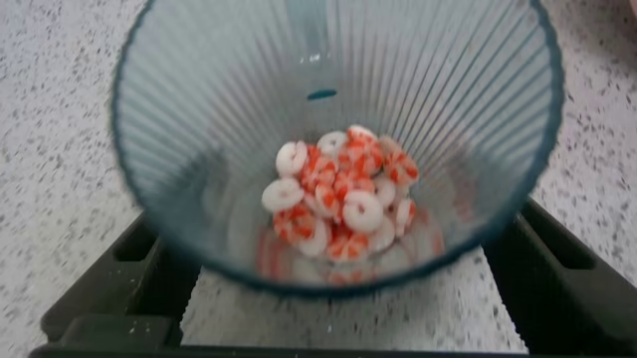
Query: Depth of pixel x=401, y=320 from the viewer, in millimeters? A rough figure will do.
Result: Around 143 mm.
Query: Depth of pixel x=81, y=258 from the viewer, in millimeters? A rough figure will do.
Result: Around 169 mm.
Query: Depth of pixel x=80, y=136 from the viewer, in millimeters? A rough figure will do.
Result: Around 192 mm.
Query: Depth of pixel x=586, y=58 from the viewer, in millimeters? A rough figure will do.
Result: Around 172 mm.
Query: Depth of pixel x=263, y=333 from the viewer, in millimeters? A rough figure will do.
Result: Around 147 mm.
